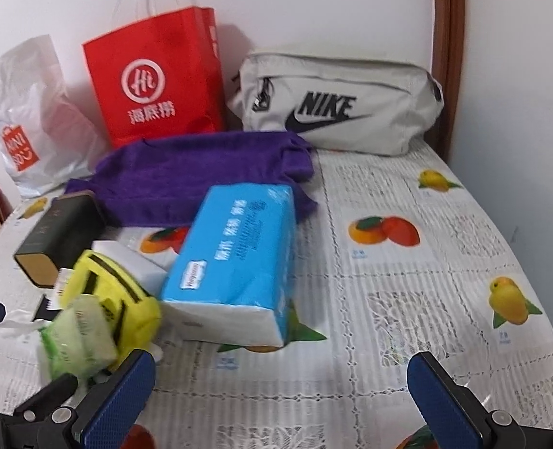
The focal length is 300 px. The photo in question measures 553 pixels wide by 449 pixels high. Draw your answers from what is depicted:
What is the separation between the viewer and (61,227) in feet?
0.932

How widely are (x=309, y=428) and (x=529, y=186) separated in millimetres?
507

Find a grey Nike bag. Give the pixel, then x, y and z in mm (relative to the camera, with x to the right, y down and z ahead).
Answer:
(337, 104), at (97, -198, 450)

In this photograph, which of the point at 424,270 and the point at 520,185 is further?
the point at 520,185

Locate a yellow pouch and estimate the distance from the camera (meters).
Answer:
(112, 295), 0.199 meters

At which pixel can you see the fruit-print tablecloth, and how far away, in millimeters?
(419, 277), 267 millimeters

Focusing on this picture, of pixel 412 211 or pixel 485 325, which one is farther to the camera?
pixel 412 211

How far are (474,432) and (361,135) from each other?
0.470 meters

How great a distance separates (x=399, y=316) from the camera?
23.4 cm

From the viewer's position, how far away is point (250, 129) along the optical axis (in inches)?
20.13

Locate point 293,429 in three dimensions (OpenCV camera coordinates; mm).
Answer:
(11, 138, 167)

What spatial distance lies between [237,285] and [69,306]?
5.15 inches

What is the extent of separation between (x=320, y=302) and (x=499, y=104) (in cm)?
51.4

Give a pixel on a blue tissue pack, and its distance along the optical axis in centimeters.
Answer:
(236, 257), 22.2 centimeters

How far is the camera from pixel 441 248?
29.6 centimetres

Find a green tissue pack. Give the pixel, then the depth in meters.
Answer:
(80,339), 0.159 meters

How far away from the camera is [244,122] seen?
0.519 m

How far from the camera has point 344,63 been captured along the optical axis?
0.444 m

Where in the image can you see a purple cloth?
(198, 171)

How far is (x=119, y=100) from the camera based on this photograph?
1.551ft

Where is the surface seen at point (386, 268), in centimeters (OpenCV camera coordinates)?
(11.0, 4.2, 28.0)

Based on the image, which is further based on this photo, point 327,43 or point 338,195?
point 327,43

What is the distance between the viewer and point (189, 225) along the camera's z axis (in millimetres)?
355
